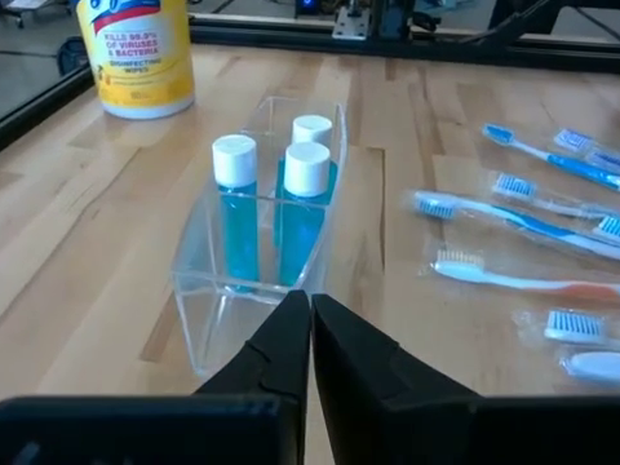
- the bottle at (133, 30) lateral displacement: Left by 14.0 cm.
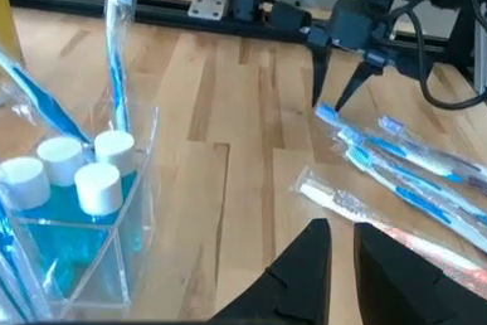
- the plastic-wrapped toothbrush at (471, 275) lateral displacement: Right by 12.7 cm.
